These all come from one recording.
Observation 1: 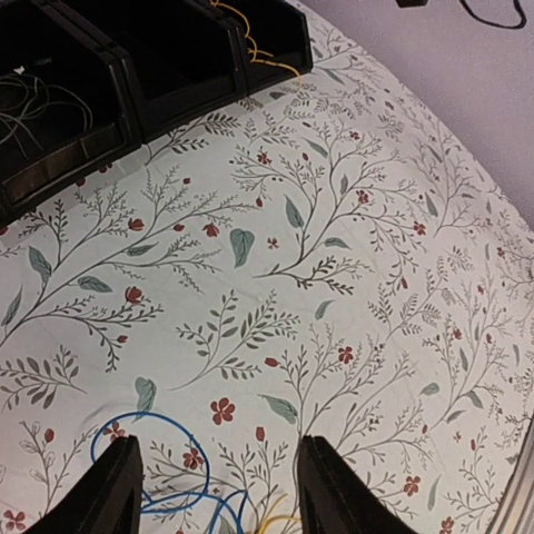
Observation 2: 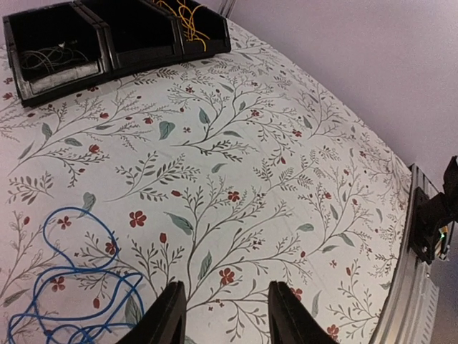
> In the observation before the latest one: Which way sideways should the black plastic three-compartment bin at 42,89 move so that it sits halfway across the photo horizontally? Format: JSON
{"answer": "right"}
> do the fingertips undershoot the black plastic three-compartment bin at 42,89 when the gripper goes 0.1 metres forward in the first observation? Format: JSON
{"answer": true}
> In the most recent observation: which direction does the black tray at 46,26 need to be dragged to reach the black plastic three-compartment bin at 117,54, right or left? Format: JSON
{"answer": "right"}
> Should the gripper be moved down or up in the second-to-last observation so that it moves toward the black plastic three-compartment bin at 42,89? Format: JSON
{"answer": "up"}
